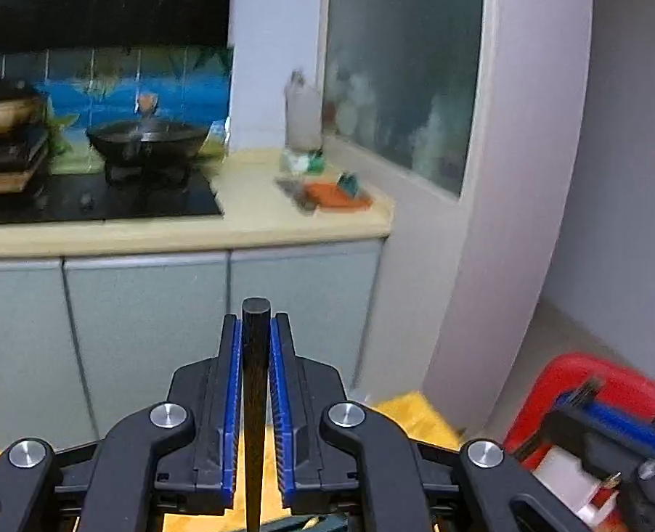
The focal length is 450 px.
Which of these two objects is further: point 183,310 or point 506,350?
point 506,350

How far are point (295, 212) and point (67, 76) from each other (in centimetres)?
81.7

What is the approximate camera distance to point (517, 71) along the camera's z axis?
28.41 inches

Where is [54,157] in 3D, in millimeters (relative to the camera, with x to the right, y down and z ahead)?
(-849, -333, 1183)

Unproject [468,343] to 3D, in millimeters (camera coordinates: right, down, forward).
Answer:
(327, 181, 990)

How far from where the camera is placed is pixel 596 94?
5.855 feet

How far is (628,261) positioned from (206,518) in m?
2.06

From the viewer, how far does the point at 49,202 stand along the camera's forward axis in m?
0.92

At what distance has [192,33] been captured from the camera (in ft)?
3.56

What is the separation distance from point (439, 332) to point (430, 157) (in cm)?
36.9

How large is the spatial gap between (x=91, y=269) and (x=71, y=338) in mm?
195

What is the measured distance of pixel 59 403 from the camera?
38.05 inches

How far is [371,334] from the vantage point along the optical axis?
1.21 meters

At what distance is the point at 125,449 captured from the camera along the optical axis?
68 mm

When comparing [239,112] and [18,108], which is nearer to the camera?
[18,108]

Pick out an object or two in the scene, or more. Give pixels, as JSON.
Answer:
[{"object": "black chopstick", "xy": [254, 436]}]

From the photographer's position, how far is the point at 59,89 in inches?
43.16

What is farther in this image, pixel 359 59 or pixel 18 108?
pixel 359 59
